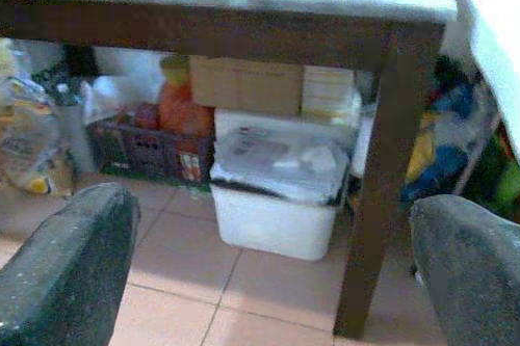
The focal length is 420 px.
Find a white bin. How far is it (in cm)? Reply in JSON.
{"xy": [258, 221], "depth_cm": 102.6}
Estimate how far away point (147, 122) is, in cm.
126.2
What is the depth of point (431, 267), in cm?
9.3
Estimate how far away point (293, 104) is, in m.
1.087
